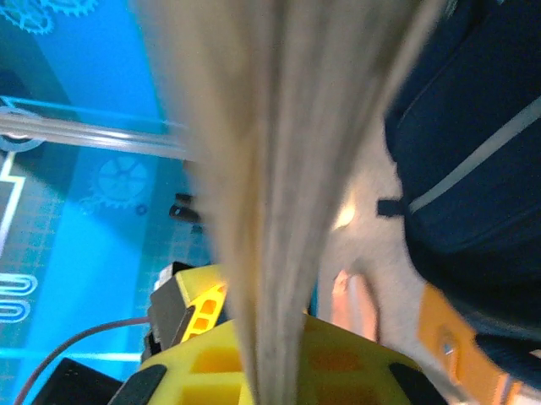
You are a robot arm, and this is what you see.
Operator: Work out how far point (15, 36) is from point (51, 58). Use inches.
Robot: around 2.2 inches
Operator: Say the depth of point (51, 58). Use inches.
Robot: around 23.8 inches
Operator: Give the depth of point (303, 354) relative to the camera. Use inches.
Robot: around 2.7 inches
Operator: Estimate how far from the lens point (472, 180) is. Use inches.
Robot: around 9.2 inches
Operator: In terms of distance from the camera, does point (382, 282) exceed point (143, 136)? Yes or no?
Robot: no
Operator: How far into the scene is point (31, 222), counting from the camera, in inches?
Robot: around 28.7 inches
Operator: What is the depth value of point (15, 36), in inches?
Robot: around 22.2 inches
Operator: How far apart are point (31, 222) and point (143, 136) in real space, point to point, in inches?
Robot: around 12.4 inches
